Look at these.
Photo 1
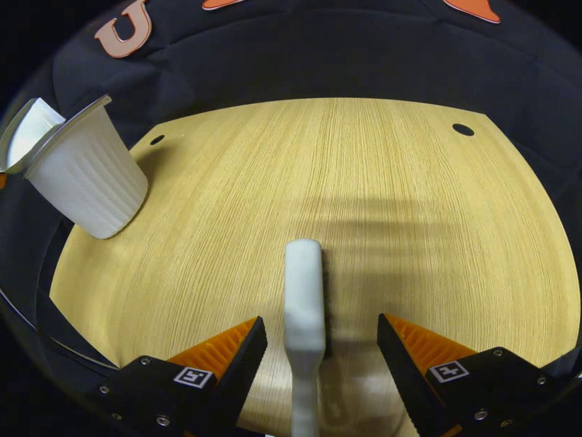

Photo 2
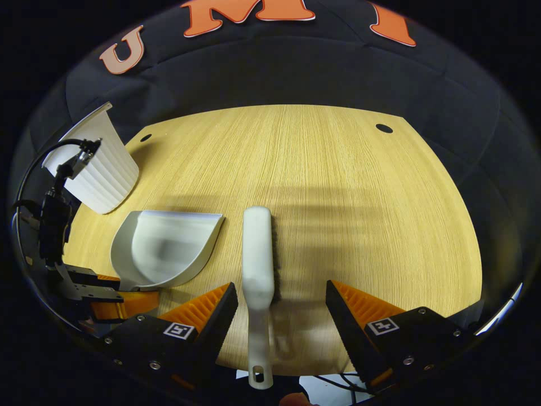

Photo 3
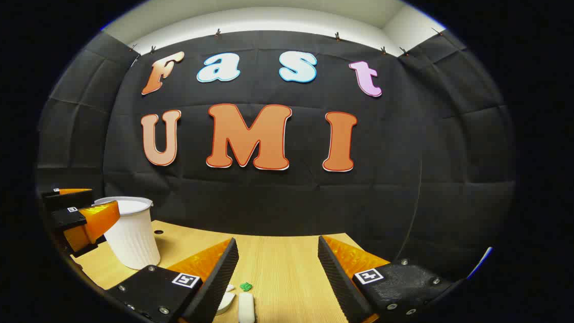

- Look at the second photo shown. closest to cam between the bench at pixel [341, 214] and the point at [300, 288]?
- The point at [300, 288].
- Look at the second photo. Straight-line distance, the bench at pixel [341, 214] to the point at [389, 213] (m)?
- About 0.096m.
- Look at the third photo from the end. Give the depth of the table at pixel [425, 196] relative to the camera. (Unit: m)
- About 0.297m.
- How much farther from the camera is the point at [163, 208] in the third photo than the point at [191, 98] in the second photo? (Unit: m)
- 0.170m.
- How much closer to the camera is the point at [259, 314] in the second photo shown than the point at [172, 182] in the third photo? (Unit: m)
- 0.533m.
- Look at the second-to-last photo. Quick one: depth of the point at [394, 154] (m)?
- About 0.364m.
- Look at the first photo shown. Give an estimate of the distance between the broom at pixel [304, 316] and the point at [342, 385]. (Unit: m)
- About 0.110m.
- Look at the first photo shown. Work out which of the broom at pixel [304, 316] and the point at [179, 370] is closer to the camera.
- The point at [179, 370].
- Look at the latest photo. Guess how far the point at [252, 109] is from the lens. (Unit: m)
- About 0.731m.
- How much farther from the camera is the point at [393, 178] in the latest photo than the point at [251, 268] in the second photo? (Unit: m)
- 0.645m.
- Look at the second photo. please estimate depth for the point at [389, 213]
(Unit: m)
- About 0.273m.
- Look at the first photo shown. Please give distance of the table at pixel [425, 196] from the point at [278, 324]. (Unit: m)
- About 0.288m.
